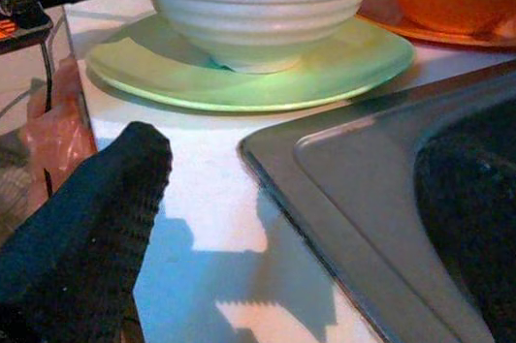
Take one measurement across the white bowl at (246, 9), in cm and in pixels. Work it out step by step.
Real span ≈ 11.8 cm
Edges: (154, 6), (353, 14)
Span in pixels = √((353 − 154)² + (14 − 6)²) = 199 px
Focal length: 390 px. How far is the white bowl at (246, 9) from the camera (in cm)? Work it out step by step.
Distance = focal length × real span ÷ span in pixels = 390 × 11.8 ÷ 199 = 23.1 cm
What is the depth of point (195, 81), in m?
0.24
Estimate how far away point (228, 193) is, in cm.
17.3
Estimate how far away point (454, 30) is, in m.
0.34
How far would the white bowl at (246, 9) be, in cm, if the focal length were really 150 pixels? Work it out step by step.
Distance = focal length × real span ÷ span in pixels = 150 × 11.8 ÷ 199 = 8.9 cm
